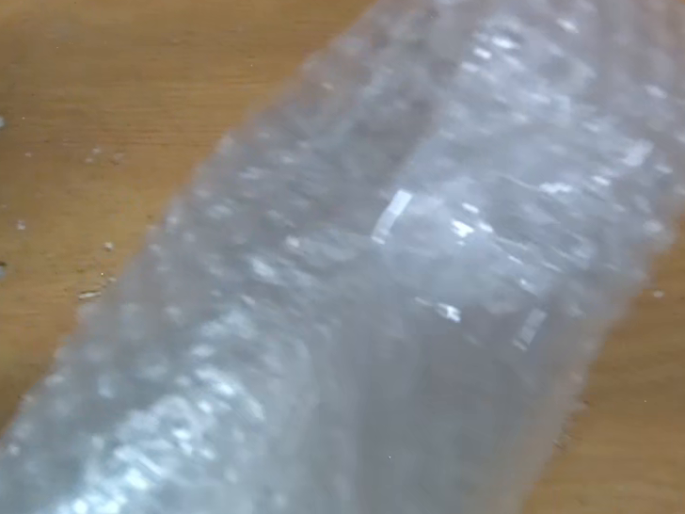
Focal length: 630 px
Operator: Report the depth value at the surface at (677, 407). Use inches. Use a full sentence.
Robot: From the viewpoint of this photo, the surface at (677, 407) is 8.3 inches away.
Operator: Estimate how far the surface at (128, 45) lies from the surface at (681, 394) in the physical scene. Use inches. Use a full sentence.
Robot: The 3D distance between the surface at (681, 394) and the surface at (128, 45) comes to 9.4 inches.
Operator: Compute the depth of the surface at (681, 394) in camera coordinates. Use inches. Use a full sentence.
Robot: The image puts the surface at (681, 394) at a depth of 8.3 inches.
